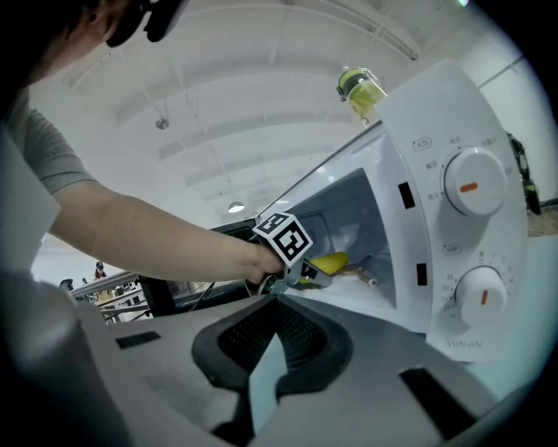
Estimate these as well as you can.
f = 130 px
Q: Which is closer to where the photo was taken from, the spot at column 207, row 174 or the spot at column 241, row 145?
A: the spot at column 241, row 145
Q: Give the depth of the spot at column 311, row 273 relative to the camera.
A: 0.25 meters
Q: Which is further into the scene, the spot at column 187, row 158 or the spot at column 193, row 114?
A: the spot at column 187, row 158
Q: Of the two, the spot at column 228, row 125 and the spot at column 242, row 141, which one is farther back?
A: the spot at column 242, row 141
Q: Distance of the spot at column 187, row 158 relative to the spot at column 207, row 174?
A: 0.90 meters
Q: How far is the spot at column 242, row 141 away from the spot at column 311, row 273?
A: 3.76 meters
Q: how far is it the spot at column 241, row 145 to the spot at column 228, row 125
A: 0.74 meters
